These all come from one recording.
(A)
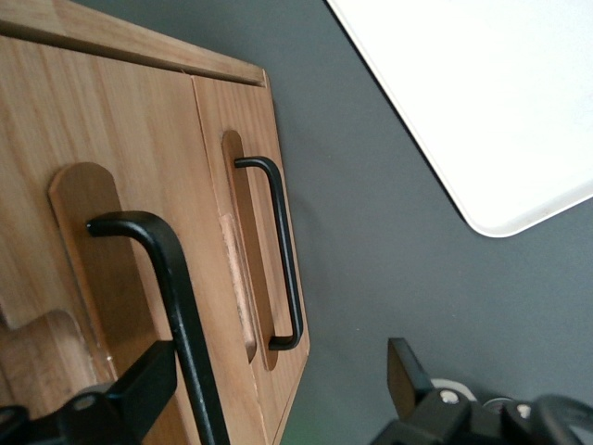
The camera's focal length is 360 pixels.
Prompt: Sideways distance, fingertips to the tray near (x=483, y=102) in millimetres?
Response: right: 182 mm

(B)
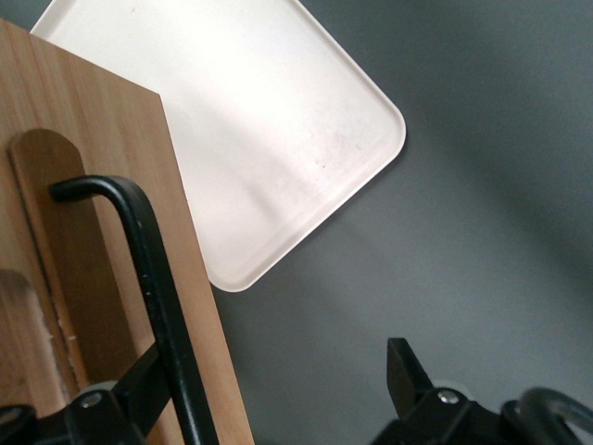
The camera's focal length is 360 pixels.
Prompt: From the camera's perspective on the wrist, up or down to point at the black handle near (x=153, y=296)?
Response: up

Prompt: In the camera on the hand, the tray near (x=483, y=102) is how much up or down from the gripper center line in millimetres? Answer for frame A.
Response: up: 143 mm

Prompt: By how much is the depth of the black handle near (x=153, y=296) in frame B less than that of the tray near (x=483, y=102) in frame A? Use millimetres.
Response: 214 mm

